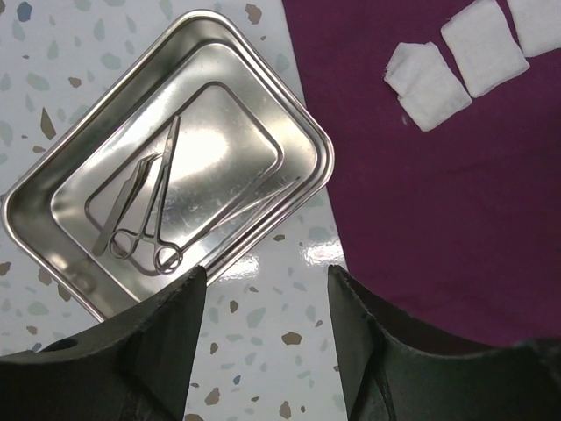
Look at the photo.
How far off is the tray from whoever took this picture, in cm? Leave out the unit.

29.8

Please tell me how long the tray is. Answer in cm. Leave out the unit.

23.4

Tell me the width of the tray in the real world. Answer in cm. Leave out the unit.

15.6

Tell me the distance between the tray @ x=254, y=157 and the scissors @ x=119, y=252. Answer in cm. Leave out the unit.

15.3

